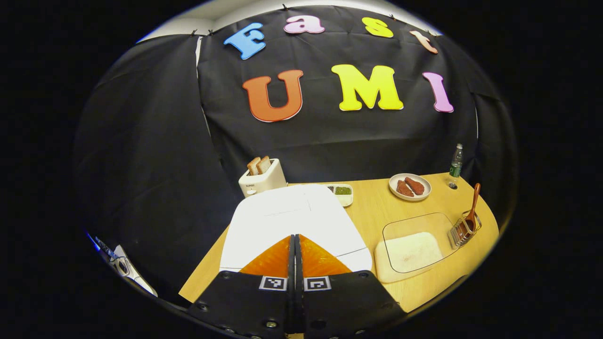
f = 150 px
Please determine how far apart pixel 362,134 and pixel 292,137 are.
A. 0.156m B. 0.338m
B
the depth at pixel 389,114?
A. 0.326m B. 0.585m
B
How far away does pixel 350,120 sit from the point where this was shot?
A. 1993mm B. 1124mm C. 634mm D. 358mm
C
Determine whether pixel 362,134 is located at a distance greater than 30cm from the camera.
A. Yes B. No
A
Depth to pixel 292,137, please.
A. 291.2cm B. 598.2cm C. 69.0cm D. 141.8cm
C
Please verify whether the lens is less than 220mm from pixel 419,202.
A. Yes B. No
B
